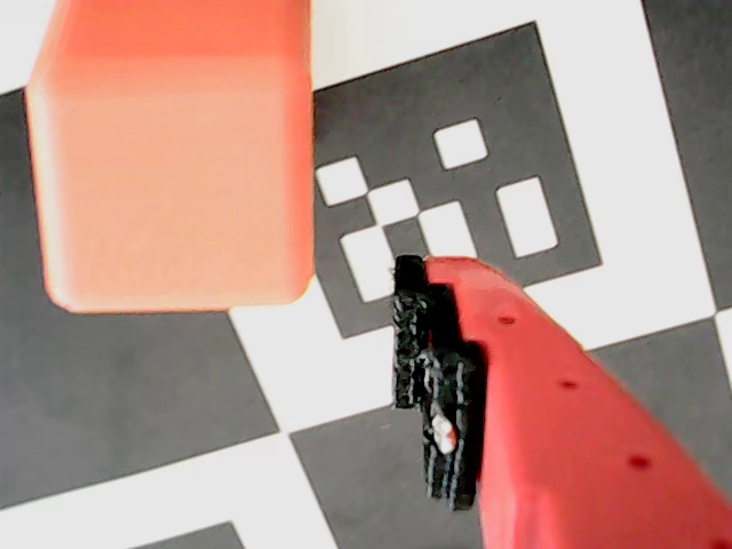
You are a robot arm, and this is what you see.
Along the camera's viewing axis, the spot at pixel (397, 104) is 7.7 centimeters out.
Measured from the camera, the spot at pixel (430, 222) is 8.3 centimeters away.
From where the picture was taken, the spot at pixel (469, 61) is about 7.6 centimeters away.
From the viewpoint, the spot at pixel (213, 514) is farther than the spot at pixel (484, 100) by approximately 2.3 centimeters.
